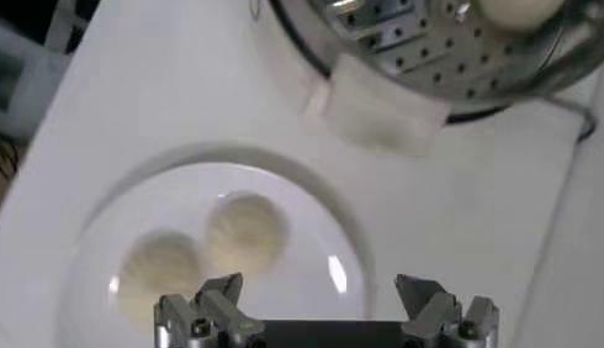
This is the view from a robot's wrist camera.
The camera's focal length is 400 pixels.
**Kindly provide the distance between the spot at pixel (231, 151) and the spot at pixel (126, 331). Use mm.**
217

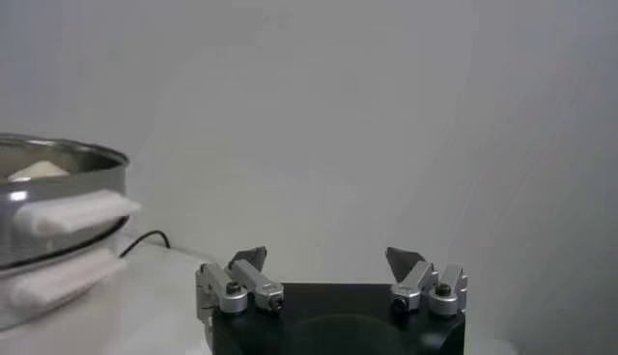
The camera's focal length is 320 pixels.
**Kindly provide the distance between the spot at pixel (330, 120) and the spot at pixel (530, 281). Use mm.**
424

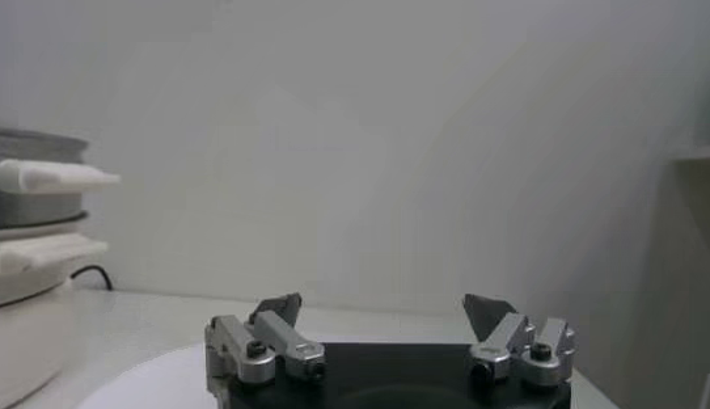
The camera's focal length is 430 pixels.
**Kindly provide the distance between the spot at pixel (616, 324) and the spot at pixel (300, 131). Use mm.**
592

